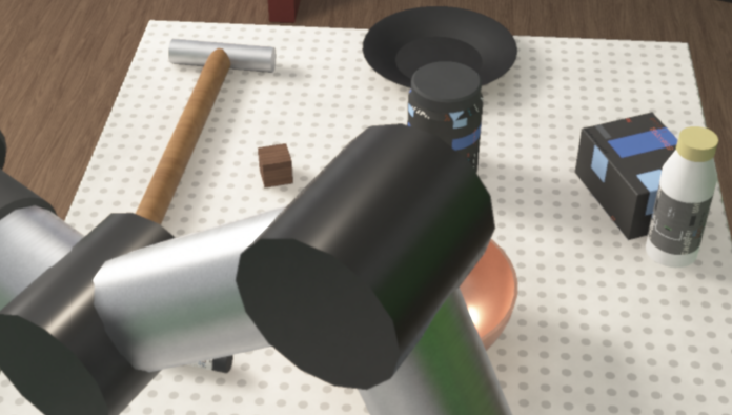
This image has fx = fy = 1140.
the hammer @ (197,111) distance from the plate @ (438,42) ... 0.285 m
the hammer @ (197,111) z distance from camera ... 1.107 m
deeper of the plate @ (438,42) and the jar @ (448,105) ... the plate
